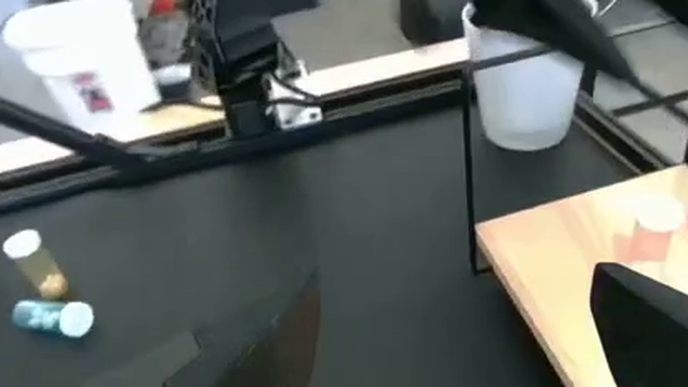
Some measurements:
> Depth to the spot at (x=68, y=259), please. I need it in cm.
55.1
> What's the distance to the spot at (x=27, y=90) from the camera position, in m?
2.957
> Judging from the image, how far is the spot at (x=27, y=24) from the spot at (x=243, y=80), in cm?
201.0
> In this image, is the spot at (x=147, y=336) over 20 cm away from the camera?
Yep.
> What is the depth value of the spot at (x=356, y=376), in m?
0.386
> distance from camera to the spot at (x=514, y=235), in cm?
40.2
